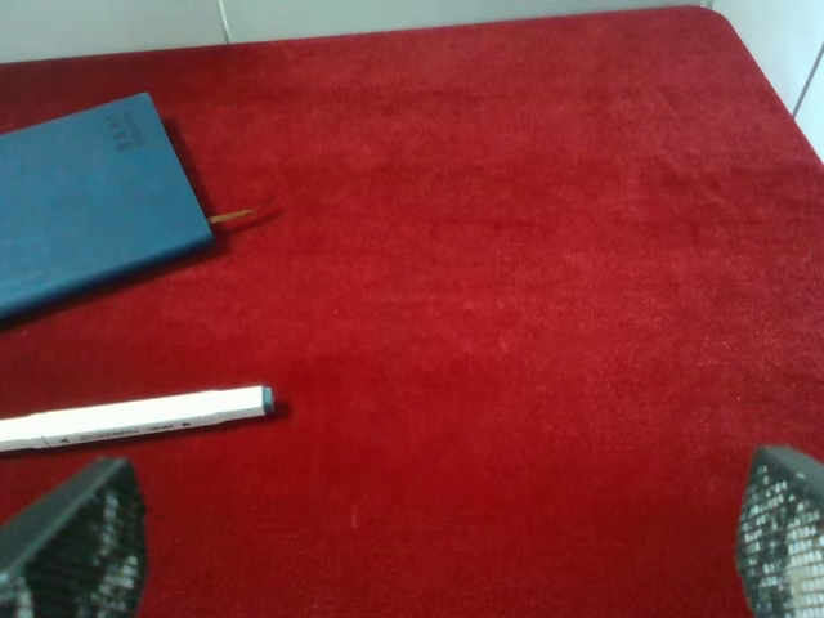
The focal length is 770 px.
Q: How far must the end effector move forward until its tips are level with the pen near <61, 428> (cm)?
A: around 25.0 cm
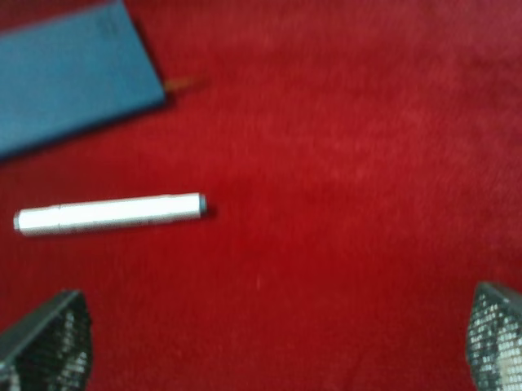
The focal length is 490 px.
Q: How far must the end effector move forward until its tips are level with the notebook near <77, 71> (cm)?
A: around 39.9 cm
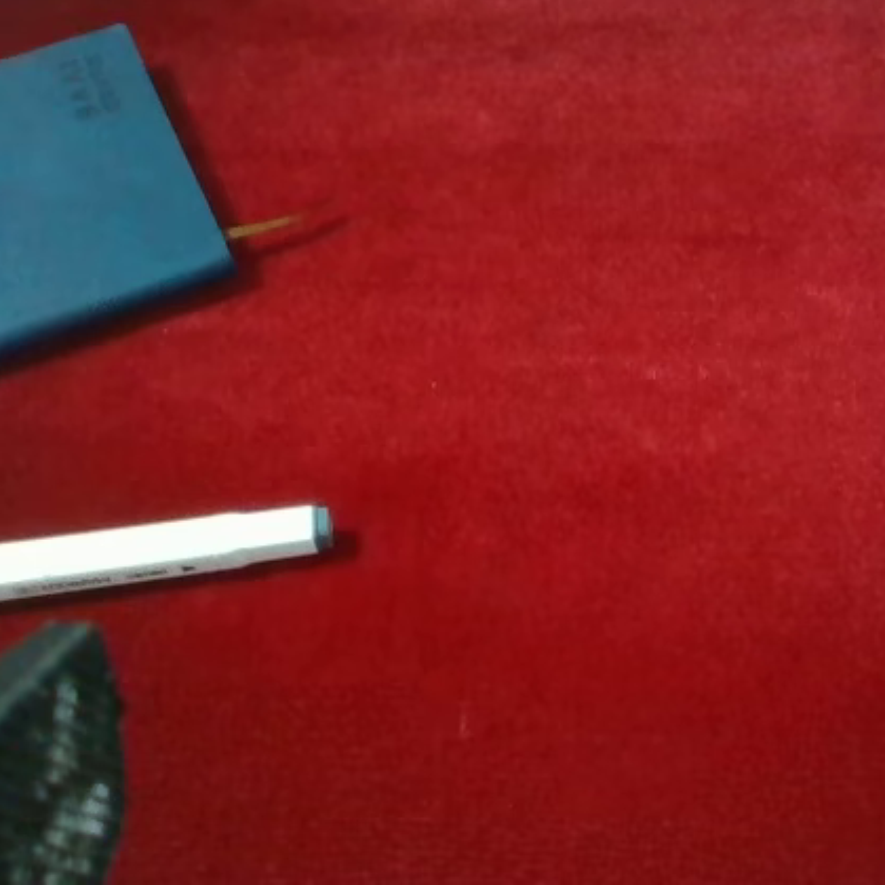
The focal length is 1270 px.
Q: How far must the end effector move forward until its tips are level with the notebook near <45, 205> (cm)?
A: around 39.6 cm
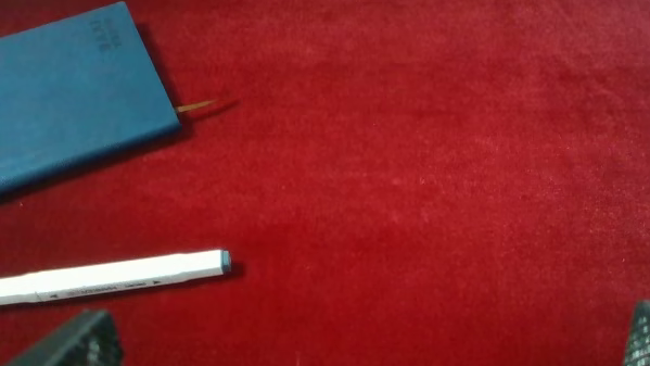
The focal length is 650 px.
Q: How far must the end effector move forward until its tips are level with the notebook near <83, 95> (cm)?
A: around 39.6 cm
